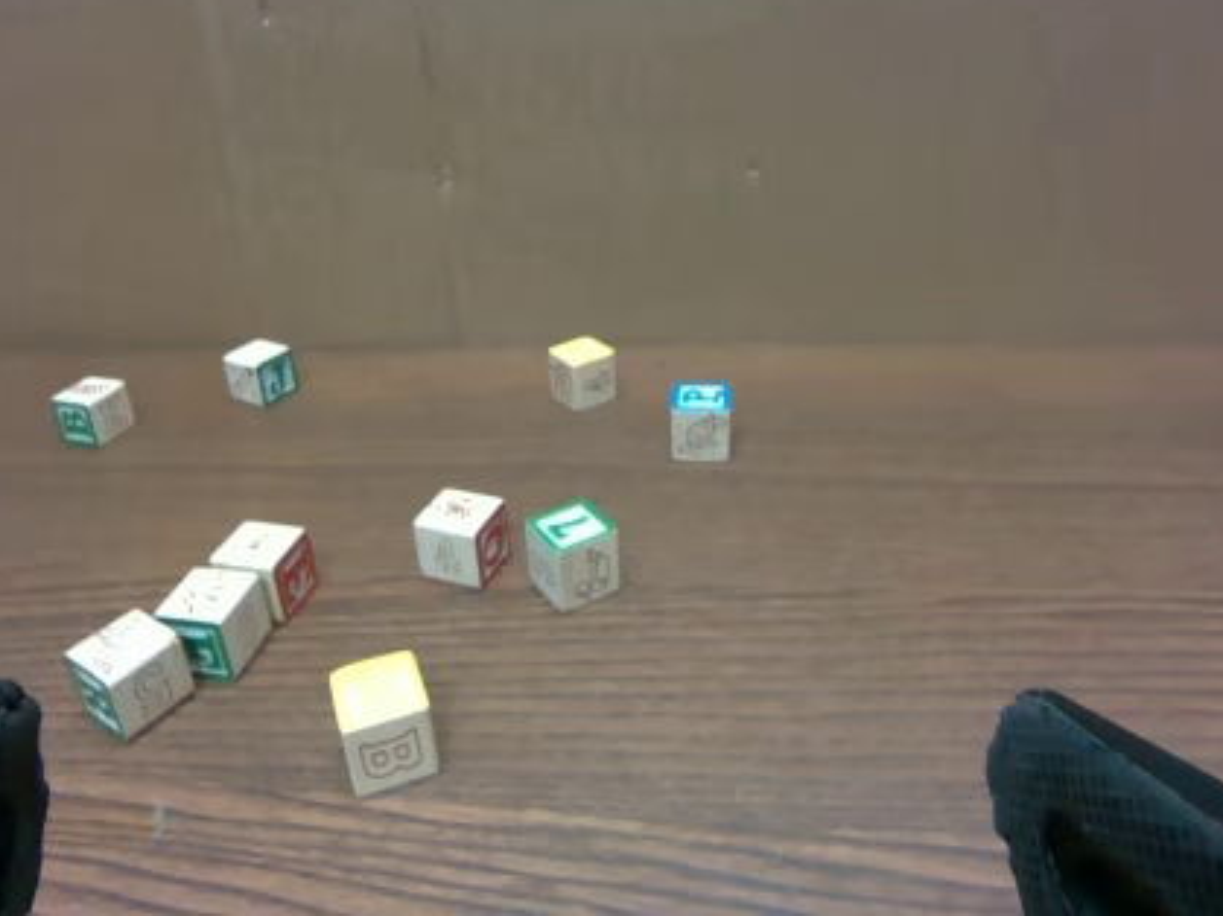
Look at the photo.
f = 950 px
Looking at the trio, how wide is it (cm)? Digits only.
4.2
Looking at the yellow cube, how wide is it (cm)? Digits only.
2.9
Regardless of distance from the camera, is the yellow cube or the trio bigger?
trio
